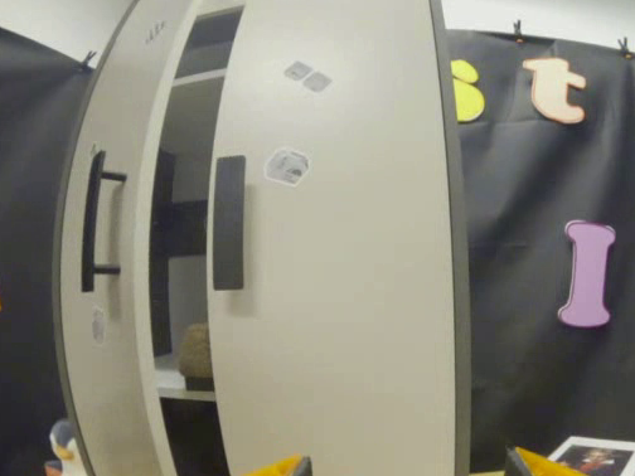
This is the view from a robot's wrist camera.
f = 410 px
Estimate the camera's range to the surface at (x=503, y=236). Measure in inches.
It's about 34.8 inches away.
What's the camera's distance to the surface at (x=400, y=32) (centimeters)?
Its depth is about 43.5 centimeters.
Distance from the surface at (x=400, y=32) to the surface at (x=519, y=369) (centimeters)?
Estimated: 84.1 centimeters.
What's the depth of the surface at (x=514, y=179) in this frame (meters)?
About 0.894 meters.
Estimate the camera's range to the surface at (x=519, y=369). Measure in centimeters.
About 81.9 centimeters.
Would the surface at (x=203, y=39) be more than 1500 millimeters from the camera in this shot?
No.
